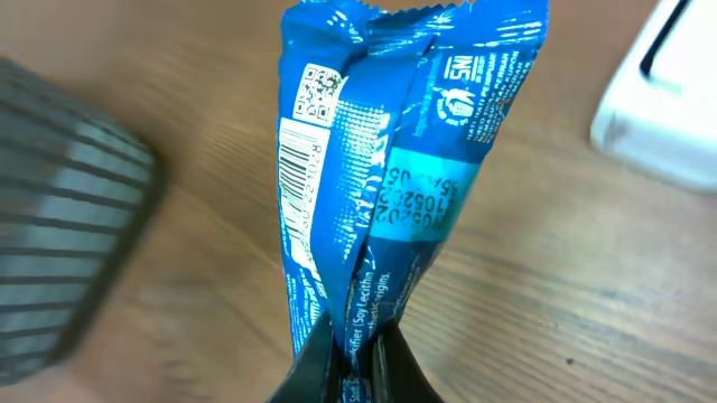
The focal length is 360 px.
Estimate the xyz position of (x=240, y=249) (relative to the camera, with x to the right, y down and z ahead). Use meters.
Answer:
(-0.132, 0.057, 0.419)

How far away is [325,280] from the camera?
0.082 meters

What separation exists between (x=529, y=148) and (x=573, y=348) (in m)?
0.160

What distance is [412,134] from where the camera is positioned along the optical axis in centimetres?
7.2

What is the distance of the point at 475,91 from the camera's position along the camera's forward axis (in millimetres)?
70

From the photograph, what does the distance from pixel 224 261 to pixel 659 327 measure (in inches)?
15.79

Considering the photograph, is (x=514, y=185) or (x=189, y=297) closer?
(x=514, y=185)

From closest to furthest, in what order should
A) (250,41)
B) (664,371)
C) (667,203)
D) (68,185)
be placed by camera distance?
(664,371) < (667,203) < (68,185) < (250,41)

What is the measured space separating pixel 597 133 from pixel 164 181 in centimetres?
50.7

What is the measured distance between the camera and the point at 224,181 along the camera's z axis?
1.508 ft

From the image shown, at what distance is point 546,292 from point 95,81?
0.818m

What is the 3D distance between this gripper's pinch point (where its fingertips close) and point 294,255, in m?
0.026

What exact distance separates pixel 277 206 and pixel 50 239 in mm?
253

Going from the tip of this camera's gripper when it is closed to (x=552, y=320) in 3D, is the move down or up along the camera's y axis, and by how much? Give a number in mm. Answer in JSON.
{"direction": "down", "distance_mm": 55}

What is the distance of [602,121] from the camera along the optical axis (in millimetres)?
269

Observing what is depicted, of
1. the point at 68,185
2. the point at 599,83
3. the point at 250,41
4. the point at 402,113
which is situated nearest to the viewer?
the point at 402,113

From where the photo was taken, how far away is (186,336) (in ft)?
1.375

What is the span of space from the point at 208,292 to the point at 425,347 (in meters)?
0.258

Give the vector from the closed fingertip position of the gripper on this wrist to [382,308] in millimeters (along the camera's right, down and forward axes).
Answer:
(6, -11, -15)

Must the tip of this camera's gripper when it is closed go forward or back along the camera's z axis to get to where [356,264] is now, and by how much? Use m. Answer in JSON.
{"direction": "back", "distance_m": 0.017}

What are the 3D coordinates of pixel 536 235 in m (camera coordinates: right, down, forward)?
(0.145, 0.029, 0.290)

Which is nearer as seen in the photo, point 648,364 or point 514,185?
point 648,364

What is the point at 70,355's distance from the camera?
0.498m

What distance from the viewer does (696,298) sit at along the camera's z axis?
0.239 metres

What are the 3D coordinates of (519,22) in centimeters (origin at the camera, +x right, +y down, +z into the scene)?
(3.2, -3.5, 7.1)

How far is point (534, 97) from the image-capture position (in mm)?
320

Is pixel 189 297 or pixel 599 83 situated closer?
pixel 599 83
